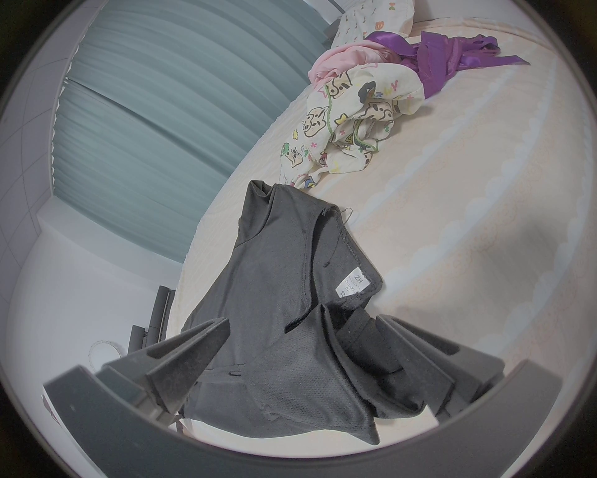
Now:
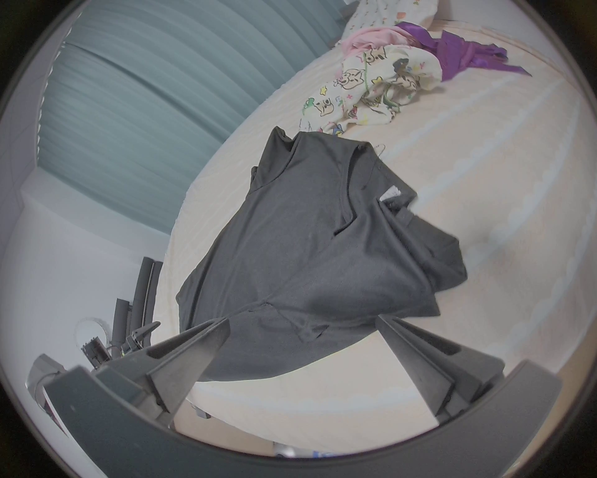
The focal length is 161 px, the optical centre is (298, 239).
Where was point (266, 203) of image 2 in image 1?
[247, 262]
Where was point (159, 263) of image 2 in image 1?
[174, 293]
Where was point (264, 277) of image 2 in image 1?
[241, 343]
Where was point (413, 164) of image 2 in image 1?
[385, 233]
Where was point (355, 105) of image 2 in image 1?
[324, 151]
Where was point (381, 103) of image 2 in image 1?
[354, 144]
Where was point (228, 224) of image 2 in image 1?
[219, 278]
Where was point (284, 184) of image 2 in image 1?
[262, 244]
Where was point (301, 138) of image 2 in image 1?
[276, 192]
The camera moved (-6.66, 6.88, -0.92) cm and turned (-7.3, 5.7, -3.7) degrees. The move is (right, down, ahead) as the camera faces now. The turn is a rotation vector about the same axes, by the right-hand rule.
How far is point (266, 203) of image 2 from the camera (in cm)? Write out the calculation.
In image 1: (247, 262)
Lens distortion: small
Without the rotation = (247, 262) rotated by (7.3, -5.7, 3.7) degrees = (229, 238)
Disparity in x = 229 - 266 = -37 px
Pixels from centre = 229 - 298 = -69 px
Depth = (focal length × move right - pixels from centre × move ahead) / disparity = (161 × (-6.66) - (-69) × (-0.92)) / (-37) = (-1072.26 - 63.48) / (-37) = -1135.74 / (-37) = 30.7 cm
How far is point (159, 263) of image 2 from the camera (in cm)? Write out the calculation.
In image 1: (174, 293)
Lens distortion: too large to triangulate
Depth by eye ≈ 178.8 cm
